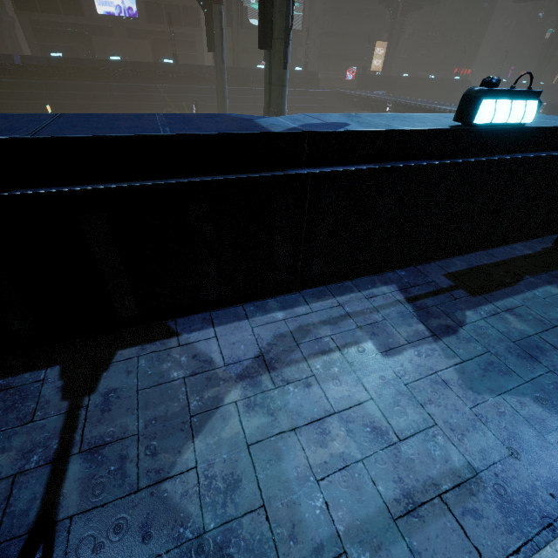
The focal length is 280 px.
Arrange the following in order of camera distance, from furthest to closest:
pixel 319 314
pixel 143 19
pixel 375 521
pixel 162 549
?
pixel 143 19, pixel 319 314, pixel 375 521, pixel 162 549

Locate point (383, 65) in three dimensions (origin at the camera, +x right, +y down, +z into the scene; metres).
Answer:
(16.54, -33.83, 44.28)

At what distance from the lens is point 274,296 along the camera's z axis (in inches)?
150

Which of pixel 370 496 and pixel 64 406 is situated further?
pixel 64 406

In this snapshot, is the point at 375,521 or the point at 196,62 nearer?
the point at 375,521

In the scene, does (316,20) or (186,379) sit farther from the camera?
(316,20)

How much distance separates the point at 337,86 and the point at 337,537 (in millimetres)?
58211

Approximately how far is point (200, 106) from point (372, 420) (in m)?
43.8

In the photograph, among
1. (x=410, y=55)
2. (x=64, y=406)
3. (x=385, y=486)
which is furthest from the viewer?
(x=410, y=55)

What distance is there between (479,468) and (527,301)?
9.49ft

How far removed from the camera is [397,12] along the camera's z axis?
42.5m

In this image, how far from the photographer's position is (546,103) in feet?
149

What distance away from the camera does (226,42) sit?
45.5 m

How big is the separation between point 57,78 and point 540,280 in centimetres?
4618

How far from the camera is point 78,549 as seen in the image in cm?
179

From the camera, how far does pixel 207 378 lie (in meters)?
2.79

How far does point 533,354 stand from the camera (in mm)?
3242

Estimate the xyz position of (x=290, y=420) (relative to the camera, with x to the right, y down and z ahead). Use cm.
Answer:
(11, 127, 250)

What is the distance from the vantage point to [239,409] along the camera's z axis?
8.39 ft

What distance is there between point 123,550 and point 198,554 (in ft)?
1.58

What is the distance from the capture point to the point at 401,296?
3.95m

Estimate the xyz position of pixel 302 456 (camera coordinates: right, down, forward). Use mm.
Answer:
(188, 1447, 2275)

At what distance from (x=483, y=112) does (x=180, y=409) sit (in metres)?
4.79
